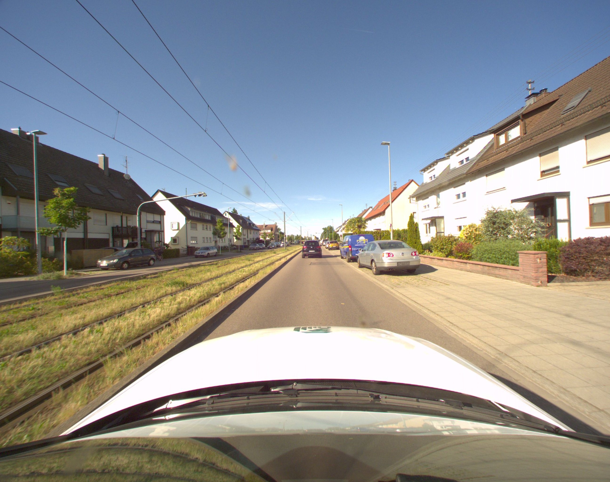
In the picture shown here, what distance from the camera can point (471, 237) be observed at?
1361cm

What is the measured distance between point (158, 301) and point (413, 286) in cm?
716

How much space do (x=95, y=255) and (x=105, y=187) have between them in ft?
47.1

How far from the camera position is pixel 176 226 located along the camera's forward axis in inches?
1604

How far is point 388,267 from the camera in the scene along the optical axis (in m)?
8.94

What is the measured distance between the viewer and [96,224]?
24232 millimetres

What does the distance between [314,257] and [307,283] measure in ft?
44.9

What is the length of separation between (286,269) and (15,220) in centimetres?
2122

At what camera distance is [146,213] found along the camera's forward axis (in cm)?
3159

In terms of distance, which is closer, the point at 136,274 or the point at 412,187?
the point at 136,274

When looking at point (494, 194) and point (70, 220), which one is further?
point (494, 194)

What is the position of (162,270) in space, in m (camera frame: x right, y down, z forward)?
(-9.31, 1.93, 14.47)

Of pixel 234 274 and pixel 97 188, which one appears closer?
pixel 234 274

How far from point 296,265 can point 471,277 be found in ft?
30.8

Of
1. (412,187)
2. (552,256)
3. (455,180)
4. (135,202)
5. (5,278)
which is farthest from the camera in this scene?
(412,187)

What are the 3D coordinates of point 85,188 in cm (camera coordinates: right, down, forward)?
(-2345, -529, 2394)

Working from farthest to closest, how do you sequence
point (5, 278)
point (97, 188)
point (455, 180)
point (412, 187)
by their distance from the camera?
point (412, 187)
point (97, 188)
point (455, 180)
point (5, 278)

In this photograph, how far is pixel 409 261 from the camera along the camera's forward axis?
354 inches

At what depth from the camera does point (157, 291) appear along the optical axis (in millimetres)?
7386

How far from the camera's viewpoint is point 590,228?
9987mm

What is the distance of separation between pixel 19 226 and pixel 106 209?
745cm

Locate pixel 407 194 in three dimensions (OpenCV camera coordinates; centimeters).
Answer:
(1596, -727, 3693)

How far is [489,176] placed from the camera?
15.5 m
